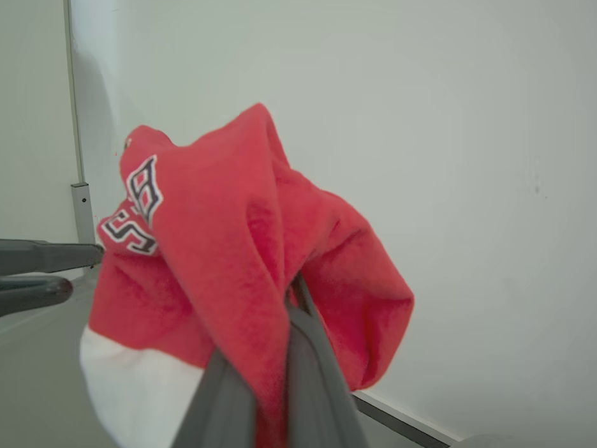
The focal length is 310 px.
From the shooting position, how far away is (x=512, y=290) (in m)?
0.53

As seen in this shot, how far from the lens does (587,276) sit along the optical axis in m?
0.47

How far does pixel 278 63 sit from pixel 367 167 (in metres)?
0.29

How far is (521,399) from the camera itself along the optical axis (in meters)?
0.55

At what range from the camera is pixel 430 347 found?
62.6 centimetres

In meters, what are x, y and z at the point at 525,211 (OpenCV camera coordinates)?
(0.354, -0.019, 0.502)

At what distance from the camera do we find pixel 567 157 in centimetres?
46.5

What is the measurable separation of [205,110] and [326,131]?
0.35 metres

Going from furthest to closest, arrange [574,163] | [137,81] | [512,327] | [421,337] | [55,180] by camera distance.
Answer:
[137,81] → [55,180] → [421,337] → [512,327] → [574,163]

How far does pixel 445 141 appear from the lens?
1.787ft

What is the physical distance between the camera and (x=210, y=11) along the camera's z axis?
73.4 cm

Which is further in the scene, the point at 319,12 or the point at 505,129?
the point at 319,12

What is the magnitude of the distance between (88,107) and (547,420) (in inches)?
53.16

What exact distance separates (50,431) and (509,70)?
109.9cm

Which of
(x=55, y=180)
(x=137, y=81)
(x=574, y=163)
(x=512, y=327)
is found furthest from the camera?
(x=137, y=81)

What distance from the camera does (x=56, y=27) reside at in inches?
27.91

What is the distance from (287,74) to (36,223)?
0.71 m

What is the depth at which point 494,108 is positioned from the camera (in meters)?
0.50

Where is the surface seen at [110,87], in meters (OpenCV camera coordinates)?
(-0.613, -0.445, 0.989)

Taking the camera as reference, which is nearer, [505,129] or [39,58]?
[505,129]

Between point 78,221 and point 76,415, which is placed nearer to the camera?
point 76,415

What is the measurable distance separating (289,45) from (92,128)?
0.67 m

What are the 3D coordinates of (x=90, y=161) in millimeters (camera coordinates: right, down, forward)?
(-622, -187, 895)
